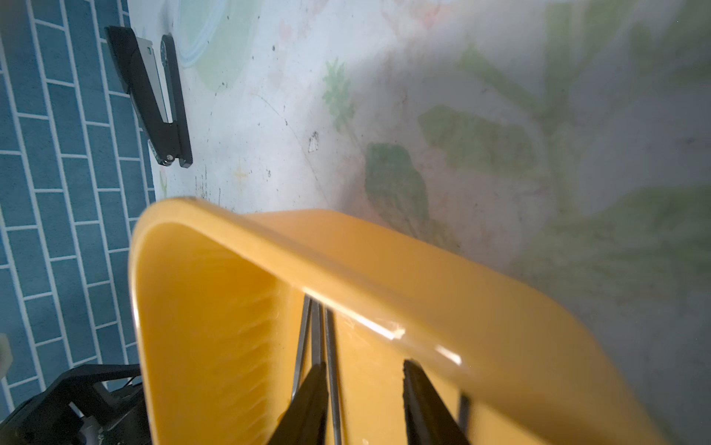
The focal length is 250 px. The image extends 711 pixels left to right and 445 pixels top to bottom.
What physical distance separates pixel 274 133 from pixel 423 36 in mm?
120

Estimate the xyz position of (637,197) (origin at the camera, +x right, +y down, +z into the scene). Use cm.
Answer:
(7.5, -0.8, 6.7)

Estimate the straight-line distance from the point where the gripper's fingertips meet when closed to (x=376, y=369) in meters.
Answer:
0.05

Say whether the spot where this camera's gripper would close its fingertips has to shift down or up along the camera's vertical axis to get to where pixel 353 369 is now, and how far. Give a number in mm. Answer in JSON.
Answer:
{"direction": "down", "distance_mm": 27}

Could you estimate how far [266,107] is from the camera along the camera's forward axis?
0.613 ft

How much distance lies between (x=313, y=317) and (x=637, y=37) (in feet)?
0.56

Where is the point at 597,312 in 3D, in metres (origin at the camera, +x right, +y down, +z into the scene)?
(0.072, 0.023, 0.075)

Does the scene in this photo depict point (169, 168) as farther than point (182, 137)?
Yes

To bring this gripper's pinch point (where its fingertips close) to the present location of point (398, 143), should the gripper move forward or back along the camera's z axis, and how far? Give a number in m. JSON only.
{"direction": "forward", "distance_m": 0.019}

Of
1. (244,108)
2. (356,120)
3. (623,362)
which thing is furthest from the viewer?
(244,108)

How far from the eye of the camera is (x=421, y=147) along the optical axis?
107 mm

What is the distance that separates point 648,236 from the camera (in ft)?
0.22

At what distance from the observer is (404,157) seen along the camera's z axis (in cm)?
11.3

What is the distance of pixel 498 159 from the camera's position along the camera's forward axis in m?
0.09

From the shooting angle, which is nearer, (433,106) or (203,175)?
(433,106)

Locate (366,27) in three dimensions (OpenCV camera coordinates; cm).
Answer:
(0.4, -8.9, 11.9)

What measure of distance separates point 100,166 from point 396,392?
0.70 m

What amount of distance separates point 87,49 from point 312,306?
70.2 centimetres

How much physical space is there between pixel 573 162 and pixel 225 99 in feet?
0.86

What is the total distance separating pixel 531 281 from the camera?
8.6 cm

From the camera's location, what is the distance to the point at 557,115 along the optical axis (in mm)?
76

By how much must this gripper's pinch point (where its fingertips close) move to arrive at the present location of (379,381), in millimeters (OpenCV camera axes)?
(11, 26, 41)

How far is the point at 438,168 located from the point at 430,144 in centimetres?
1.0

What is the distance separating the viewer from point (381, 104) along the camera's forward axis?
4.66 inches

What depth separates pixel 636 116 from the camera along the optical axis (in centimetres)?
6.6

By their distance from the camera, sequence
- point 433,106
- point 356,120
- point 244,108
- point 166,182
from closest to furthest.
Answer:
point 433,106 < point 356,120 < point 244,108 < point 166,182

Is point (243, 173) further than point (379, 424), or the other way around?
point (243, 173)
